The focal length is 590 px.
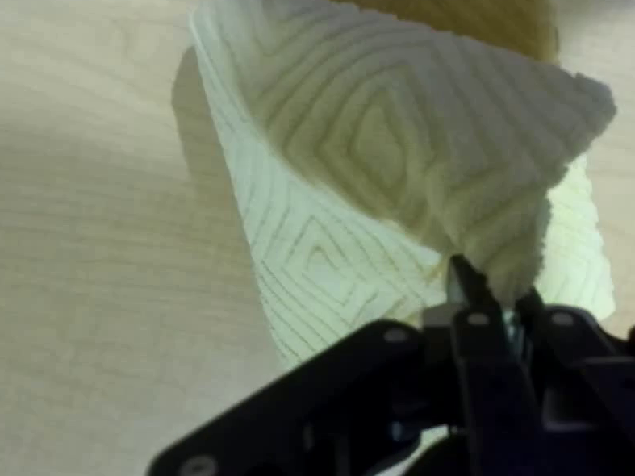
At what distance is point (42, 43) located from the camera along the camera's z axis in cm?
28.8

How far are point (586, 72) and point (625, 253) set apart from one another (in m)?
0.099

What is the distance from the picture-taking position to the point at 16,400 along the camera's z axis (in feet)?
1.005

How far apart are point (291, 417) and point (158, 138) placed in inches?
8.75

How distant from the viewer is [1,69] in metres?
0.289

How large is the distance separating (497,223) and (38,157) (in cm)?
23.2

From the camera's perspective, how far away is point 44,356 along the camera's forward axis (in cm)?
30.4

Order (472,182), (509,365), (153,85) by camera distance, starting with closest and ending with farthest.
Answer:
(509,365) → (472,182) → (153,85)

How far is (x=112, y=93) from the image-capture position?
0.955 feet

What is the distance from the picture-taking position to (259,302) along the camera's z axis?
0.302 metres

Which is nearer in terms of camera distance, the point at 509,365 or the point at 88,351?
the point at 509,365

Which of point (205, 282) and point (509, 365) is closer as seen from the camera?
point (509, 365)

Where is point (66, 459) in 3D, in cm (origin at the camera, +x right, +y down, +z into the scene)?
(-12.4, 11.1, 31.1)

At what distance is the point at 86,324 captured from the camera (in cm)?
30.3

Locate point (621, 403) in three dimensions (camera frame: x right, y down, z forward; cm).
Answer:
(4.8, 2.6, 8.8)

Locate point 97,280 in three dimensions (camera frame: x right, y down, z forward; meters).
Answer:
(-0.106, 0.021, 0.301)

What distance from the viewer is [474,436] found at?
82 millimetres

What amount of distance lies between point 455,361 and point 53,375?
0.256 metres

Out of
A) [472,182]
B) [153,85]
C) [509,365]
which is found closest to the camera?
[509,365]

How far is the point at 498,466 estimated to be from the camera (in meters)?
0.074

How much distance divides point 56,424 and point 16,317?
0.186 ft

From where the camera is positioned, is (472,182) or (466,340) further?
(472,182)

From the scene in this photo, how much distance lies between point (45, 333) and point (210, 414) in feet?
0.291
